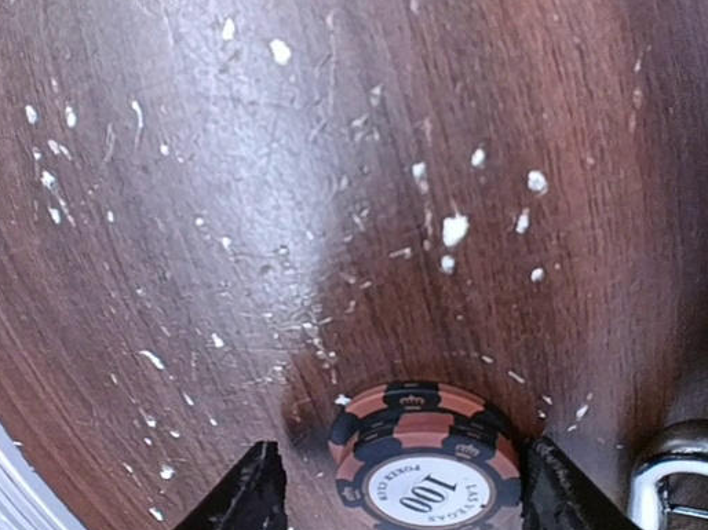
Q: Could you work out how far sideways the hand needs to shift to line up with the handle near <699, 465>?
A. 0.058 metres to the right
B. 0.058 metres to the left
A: A.
